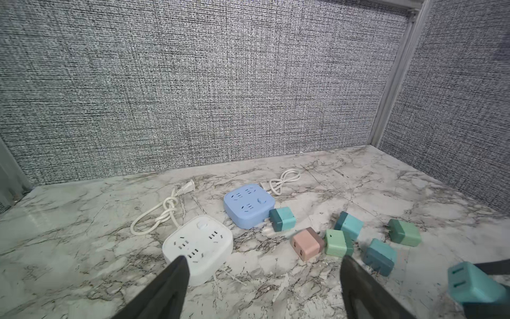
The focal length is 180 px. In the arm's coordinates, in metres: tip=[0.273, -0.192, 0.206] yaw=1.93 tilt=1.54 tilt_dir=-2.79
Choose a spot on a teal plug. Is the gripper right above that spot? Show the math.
Teal plug: pixel (471, 287)
Spot straight below the gripper: below the picture
Offset right in the picture ≈ 0.208 m
Offset up in the picture ≈ 0.036 m
Picture right, in the arm's axes = (cos(yaw), sin(yaw)) = (cos(1.93), sin(1.93)) = (-0.352, 0.936)
Picture up, in the arm's axes = (-sin(yaw), cos(yaw)) = (-0.936, -0.352)
Move = offset right × picture right + offset up × picture up = 0.208 × (-0.352, 0.936) + 0.036 × (-0.936, -0.352) = (-0.107, 0.182) m
Target = tip + move = (0.273, -0.192) + (-0.107, 0.182) = (0.166, -0.010) m
Distance to move = √((-0.107)² + 0.182²) = 0.211 m
Lined up (within 0.02 m)? 0.211 ≥ 0.02, so no
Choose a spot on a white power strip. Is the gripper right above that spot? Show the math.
White power strip: pixel (202, 240)
Spot straight below the gripper: below the picture
Offset right in the picture ≈ -0.089 m
Offset up in the picture ≈ 0.154 m
Picture right, in the arm's axes = (cos(yaw), sin(yaw)) = (cos(1.93), sin(1.93)) = (-0.352, 0.936)
Picture up, in the arm's axes = (-sin(yaw), cos(yaw)) = (-0.936, -0.352)
Move = offset right × picture right + offset up × picture up = -0.089 × (-0.352, 0.936) + 0.154 × (-0.936, -0.352) = (-0.113, -0.138) m
Target = tip + move = (0.273, -0.192) + (-0.113, -0.138) = (0.160, -0.330) m
Distance to move = √((-0.113)² + (-0.138)²) = 0.178 m
Lined up (within 0.02 m)? 0.178 ≥ 0.02, so no
